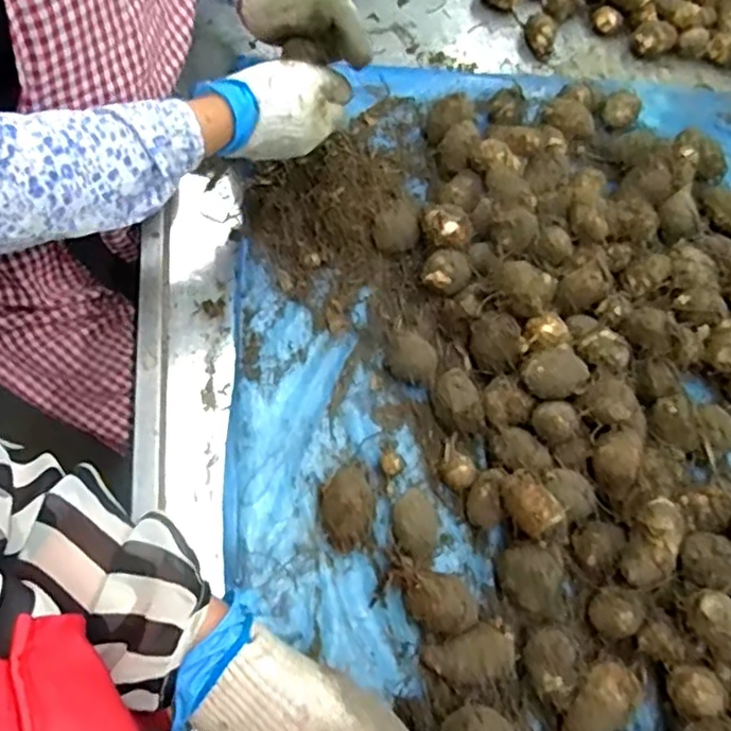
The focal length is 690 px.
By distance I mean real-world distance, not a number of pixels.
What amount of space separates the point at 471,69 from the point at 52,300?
0.513 meters

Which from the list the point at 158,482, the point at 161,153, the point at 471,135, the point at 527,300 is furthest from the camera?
the point at 471,135

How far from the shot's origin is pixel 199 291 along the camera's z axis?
0.602 m

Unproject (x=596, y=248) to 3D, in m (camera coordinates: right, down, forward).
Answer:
(0.201, -0.104, 0.630)

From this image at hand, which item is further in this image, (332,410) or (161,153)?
(332,410)

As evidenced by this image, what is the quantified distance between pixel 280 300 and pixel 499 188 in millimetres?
222

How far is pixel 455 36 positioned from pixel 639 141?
0.242 metres

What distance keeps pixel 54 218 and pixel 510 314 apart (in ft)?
1.187

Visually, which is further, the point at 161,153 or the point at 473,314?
the point at 473,314

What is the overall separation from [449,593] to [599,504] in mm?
140

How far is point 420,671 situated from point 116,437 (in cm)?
33.5

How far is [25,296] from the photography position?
556 mm

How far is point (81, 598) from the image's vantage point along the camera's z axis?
340 millimetres

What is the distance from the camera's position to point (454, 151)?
67.1 cm

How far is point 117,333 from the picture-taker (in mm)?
629

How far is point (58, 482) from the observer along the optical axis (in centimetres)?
35.9

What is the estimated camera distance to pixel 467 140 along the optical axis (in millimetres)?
665

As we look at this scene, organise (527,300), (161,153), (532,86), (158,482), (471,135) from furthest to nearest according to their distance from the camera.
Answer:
(532,86), (471,135), (527,300), (158,482), (161,153)

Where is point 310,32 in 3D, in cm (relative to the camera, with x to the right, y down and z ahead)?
(-4.3, -26.0, 52.4)

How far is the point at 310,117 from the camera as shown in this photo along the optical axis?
519 mm

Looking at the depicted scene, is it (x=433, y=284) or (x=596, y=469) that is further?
(x=433, y=284)

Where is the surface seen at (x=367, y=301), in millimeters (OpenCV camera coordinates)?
(1, -58, 620)

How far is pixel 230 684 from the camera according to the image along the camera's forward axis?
1.164ft
